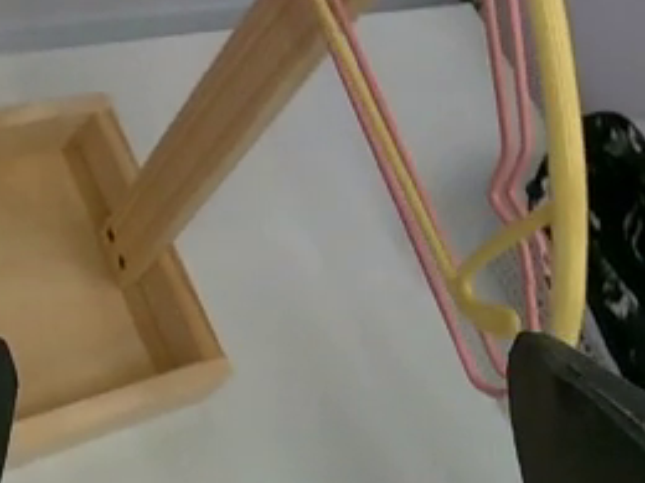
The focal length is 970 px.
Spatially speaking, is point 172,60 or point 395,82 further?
point 395,82

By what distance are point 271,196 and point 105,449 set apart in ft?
0.88

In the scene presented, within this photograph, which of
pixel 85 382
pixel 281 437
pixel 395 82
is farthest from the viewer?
pixel 395 82

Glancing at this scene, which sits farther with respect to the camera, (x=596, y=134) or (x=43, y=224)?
(x=596, y=134)

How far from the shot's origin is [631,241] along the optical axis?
77.2 cm

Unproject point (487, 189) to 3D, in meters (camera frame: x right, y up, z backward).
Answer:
(0.156, 0.050, -0.939)

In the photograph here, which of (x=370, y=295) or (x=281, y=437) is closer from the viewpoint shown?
(x=281, y=437)

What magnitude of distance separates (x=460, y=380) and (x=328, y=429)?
5.41 inches

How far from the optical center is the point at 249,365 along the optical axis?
2.388 ft

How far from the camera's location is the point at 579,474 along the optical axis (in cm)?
12.0

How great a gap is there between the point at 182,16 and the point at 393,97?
0.714ft

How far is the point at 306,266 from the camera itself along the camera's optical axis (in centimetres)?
79.8

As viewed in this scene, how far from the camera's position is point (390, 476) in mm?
737

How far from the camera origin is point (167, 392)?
633mm

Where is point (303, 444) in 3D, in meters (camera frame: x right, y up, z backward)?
(-0.015, -0.149, -0.716)

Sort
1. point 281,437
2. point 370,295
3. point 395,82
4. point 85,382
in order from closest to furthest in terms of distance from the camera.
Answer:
point 85,382, point 281,437, point 370,295, point 395,82

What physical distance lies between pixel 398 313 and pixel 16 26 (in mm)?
398

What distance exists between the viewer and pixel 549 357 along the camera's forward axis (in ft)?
0.45

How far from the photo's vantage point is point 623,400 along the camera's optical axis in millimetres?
116

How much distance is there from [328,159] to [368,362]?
19.3 cm

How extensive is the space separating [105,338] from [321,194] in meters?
0.25

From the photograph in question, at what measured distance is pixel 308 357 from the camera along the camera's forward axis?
0.75 meters

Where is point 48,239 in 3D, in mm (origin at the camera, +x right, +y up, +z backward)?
(-200, 2, -695)
